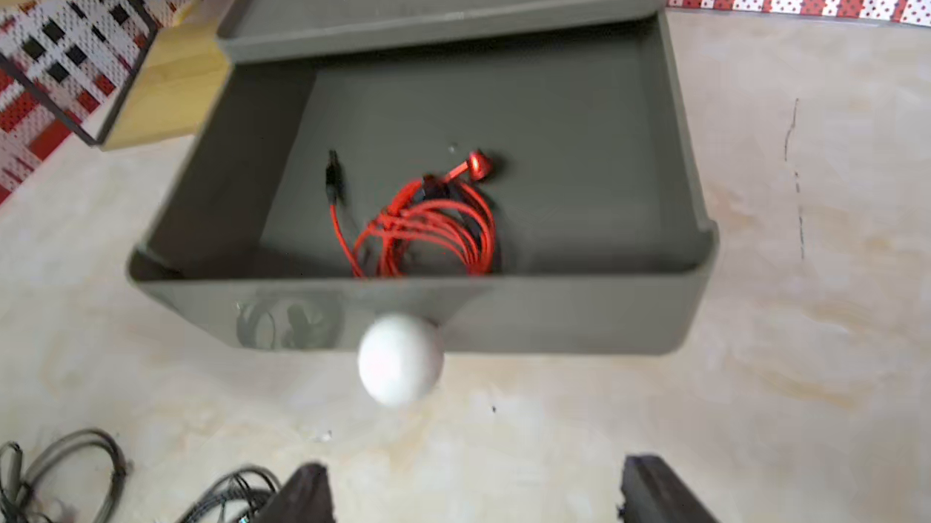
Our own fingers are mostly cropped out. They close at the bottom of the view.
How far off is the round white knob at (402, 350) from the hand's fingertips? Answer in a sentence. The distance from the fingertips to the round white knob at (402, 350) is 6.9 centimeters.
